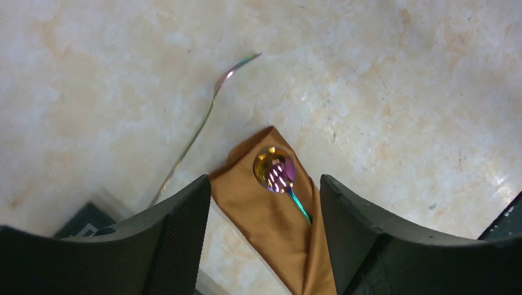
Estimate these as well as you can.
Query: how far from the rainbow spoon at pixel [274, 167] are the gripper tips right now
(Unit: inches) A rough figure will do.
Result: 4 inches
